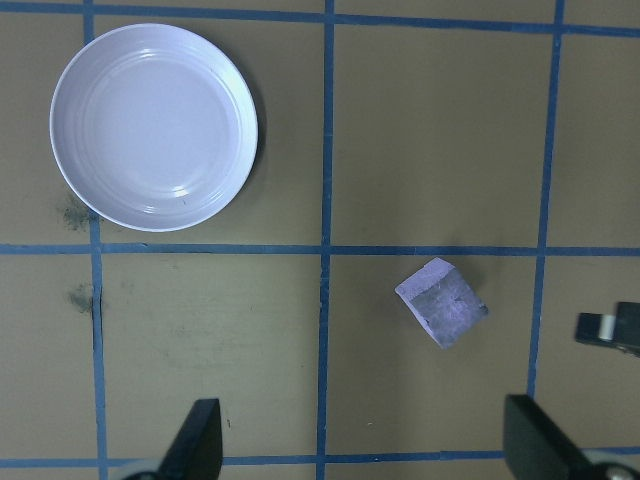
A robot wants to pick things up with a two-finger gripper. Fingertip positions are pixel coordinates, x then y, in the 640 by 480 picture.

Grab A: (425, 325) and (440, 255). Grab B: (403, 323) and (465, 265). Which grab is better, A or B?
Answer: B

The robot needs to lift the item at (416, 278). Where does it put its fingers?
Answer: [[408, 325], [469, 276]]

